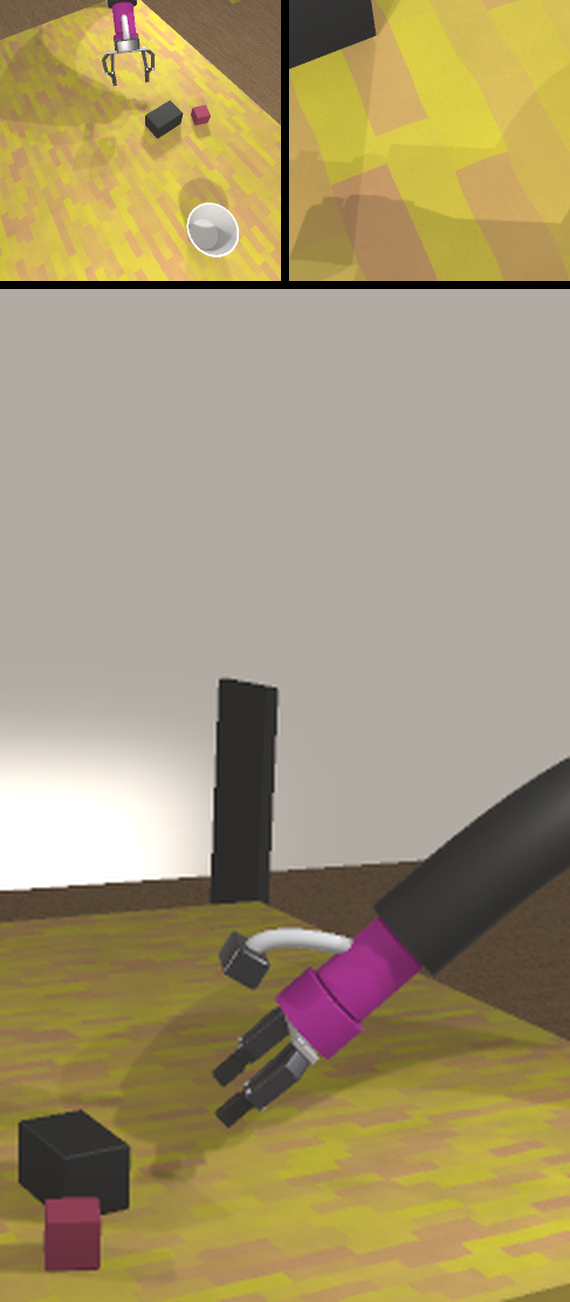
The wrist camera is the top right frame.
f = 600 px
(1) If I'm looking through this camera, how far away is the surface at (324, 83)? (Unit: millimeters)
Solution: 173 mm
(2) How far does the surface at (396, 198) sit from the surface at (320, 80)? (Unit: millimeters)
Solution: 43 mm
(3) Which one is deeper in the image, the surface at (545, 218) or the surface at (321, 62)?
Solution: The surface at (321, 62)
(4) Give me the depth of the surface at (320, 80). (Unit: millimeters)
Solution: 173 mm
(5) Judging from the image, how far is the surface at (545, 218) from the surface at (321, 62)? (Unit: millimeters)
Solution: 78 mm
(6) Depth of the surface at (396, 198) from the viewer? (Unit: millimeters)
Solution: 156 mm
